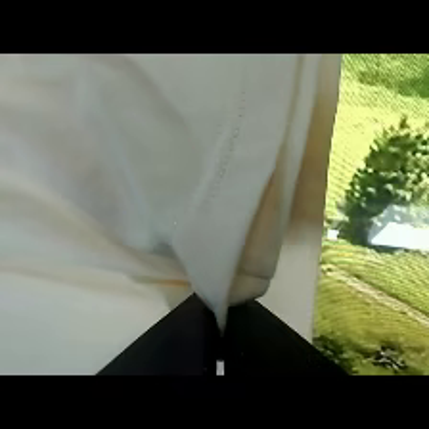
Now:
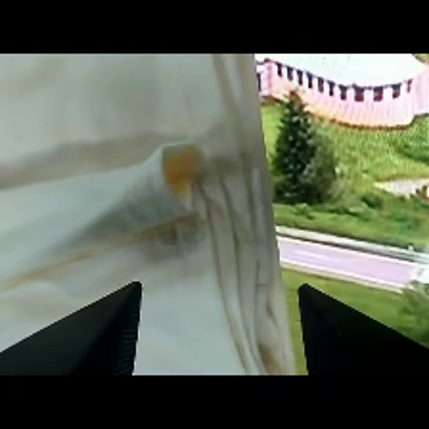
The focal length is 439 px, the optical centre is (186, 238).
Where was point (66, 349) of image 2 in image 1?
on the gripper
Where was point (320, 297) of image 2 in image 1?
on the gripper
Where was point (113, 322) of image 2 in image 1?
on the gripper
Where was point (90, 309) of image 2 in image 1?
on the gripper
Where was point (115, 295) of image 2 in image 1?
on the gripper
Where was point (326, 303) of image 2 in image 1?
on the gripper
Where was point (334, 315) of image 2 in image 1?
on the gripper
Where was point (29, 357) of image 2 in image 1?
on the gripper
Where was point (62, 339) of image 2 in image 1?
on the gripper
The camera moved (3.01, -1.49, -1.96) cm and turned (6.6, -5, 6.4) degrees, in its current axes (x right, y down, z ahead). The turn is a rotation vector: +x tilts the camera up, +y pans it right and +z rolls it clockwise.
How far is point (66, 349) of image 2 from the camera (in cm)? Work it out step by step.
Match in image 1: it moves with the camera, so can't triangulate
Depth by eye: about 11.5 cm
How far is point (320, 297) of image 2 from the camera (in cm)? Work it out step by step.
Match in image 1: it moves with the camera, so can't triangulate
Depth by eye: about 15.3 cm
